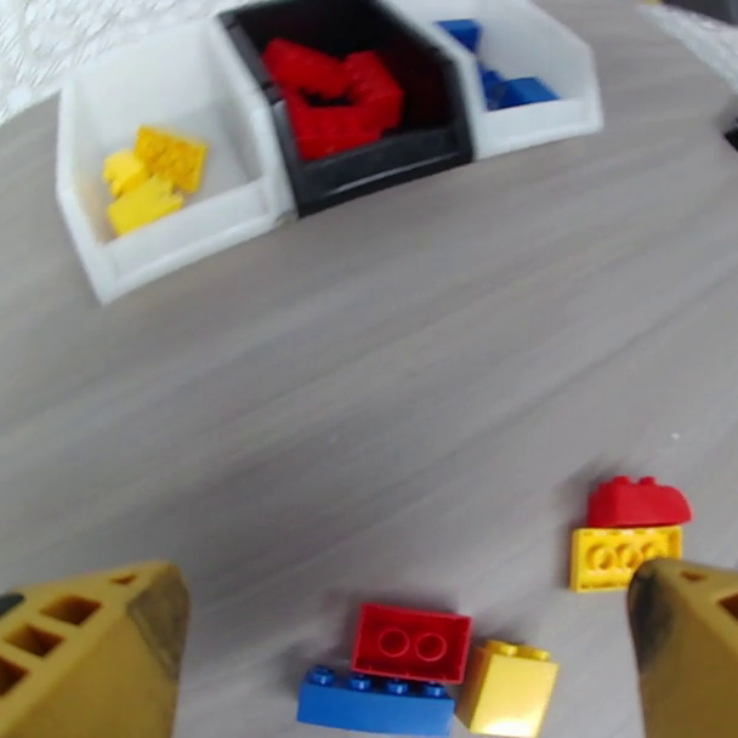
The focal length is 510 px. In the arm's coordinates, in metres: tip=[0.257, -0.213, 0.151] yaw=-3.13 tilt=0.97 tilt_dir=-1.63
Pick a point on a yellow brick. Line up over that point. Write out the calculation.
Yellow brick: pixel (506, 690)
Going straight down, the gripper lands at: (375, 600)
Gap right in the picture ≈ 0.054 m
Gap up in the picture ≈ -0.044 m
Picture right, in the arm's axes = (cos(yaw), sin(yaw)) = (cos(-3.13), sin(-3.13)) = (-1.000, -0.012)
Picture up, in the arm's axes = (-sin(yaw), cos(yaw)) = (0.012, -1.000)
Move = gap right × picture right + gap up × picture up = 0.054 × (-1.000, -0.012) + (-0.044) × (0.012, -1.000) = (-0.055, 0.043) m
New position = tip + move = (0.257, -0.213) + (-0.055, 0.043) = (0.202, -0.170) m
Length of the move = √((-0.055)² + 0.043²) = 0.070 m
Lined up before moving (within 0.02 m)? 0.070 ≥ 0.02, so no
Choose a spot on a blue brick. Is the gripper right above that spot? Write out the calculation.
Blue brick: pixel (365, 703)
Going straight down, the gripper lands at: (375, 600)
Gap right in the picture ≈ -0.004 m
Gap up in the picture ≈ -0.047 m
Picture right, in the arm's axes = (cos(yaw), sin(yaw)) = (cos(-3.13), sin(-3.13)) = (-1.000, -0.012)
Picture up, in the arm's axes = (-sin(yaw), cos(yaw)) = (0.012, -1.000)
Move = gap right × picture right + gap up × picture up = -0.004 × (-1.000, -0.012) + (-0.047) × (0.012, -1.000) = (0.003, 0.047) m
New position = tip + move = (0.257, -0.213) + (0.003, 0.047) = (0.260, -0.166) m
Length of the move = √(0.003² + 0.047²) = 0.047 m
Lined up (within 0.02 m)? 0.047 ≥ 0.02, so no
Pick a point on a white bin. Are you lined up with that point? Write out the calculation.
White bin: pixel (183, 80)
Going straight down, the gripper lands at: (375, 600)
Gap right in the picture ≈ -0.154 m
Gap up in the picture ≈ 0.326 m
Picture right, in the arm's axes = (cos(yaw), sin(yaw)) = (cos(-3.13), sin(-3.13)) = (-1.000, -0.012)
Picture up, in the arm's axes = (-sin(yaw), cos(yaw)) = (0.012, -1.000)
Move = gap right × picture right + gap up × picture up = -0.154 × (-1.000, -0.012) + 0.326 × (0.012, -1.000) = (0.158, -0.324) m
New position = tip + move = (0.257, -0.213) + (0.158, -0.324) = (0.415, -0.537) m
Length of the move = √(0.158² + (-0.324)²) = 0.360 m
Lined up (within 0.02 m)? 0.360 ≥ 0.02, so no
